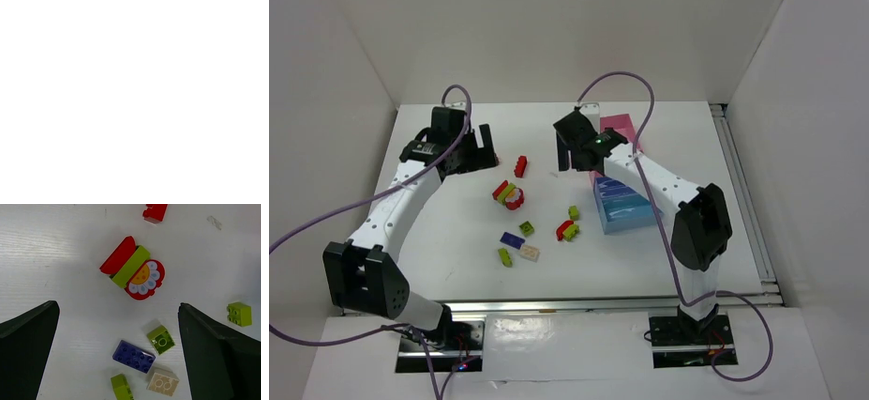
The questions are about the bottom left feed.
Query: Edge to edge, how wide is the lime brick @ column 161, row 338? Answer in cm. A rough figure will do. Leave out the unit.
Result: 3
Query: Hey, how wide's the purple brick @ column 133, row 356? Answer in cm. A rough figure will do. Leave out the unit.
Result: 3
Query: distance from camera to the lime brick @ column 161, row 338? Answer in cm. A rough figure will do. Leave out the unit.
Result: 34
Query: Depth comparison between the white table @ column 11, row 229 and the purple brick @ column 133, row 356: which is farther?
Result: purple brick
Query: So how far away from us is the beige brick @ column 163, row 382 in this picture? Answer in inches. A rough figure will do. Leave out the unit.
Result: 14
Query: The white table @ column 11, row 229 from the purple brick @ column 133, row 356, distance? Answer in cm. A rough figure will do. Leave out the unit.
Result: 26
